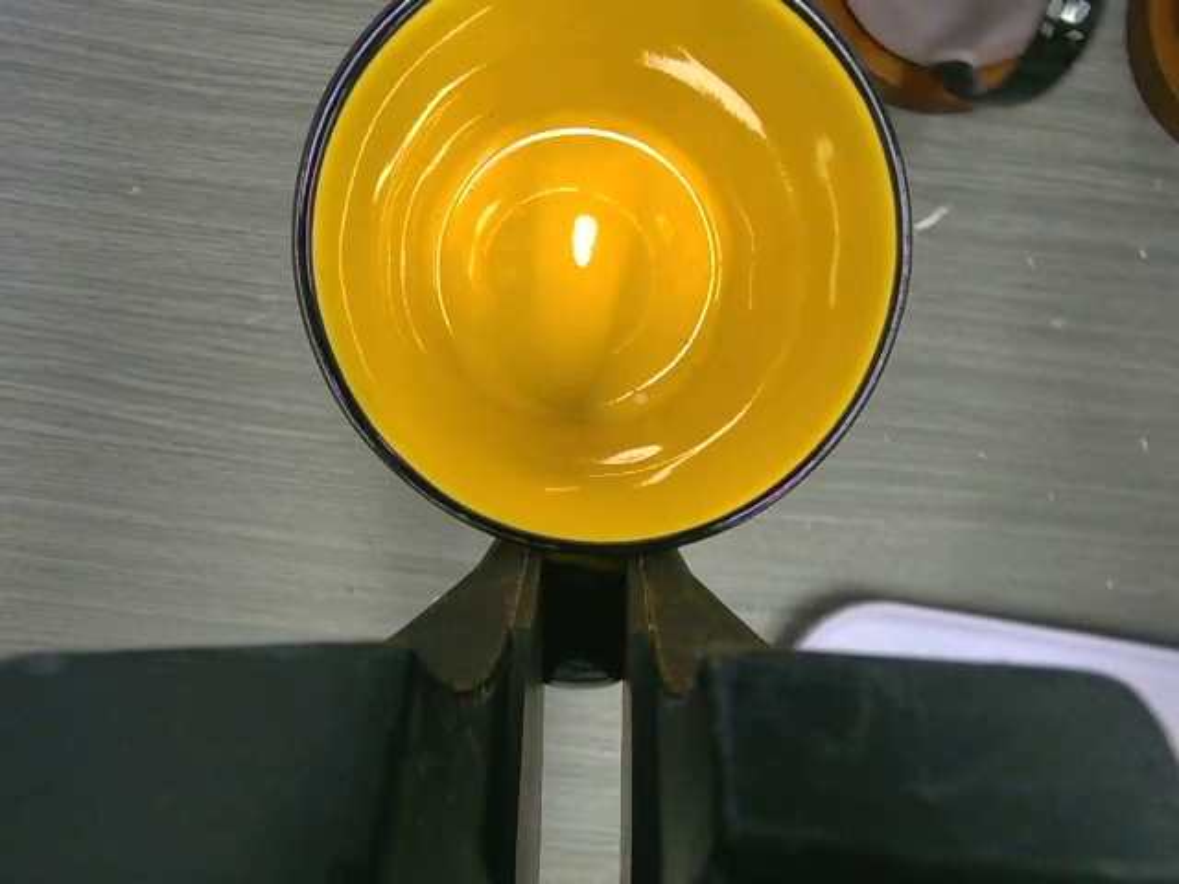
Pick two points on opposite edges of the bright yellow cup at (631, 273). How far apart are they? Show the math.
Physical size ≈ 8.7 cm
Edge pixels: (297, 273), (907, 273)
Size in the image = 907 - 297 = 610 px
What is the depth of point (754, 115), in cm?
11.4
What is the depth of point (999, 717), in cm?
3.3
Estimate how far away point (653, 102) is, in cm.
11.9
